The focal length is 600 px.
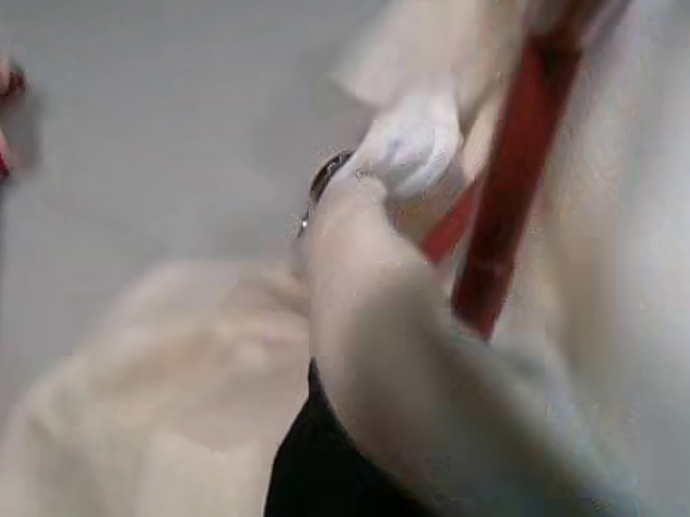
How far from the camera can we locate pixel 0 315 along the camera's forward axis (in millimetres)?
219

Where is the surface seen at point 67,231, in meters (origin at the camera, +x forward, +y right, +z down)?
(0.252, -0.116, -0.011)

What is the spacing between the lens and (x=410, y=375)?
0.064m

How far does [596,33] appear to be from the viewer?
0.048 metres

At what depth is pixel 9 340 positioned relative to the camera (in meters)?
0.210

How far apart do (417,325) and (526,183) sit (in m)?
0.019

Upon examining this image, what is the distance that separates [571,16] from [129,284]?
7.94 inches

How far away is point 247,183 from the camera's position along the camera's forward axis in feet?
0.847

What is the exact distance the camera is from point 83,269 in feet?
0.760

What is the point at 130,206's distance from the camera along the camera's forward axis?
25.9 centimetres

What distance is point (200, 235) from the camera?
23.7 cm

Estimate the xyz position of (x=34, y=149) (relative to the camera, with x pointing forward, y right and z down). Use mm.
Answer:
(306, -156, -54)

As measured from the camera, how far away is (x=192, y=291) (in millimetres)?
211

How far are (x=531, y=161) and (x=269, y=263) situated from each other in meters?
0.168

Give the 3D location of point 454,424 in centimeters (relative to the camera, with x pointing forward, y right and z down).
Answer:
(6.2, 1.2, 1.8)

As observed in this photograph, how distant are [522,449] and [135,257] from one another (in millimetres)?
199

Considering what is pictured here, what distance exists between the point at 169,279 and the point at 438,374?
173 mm
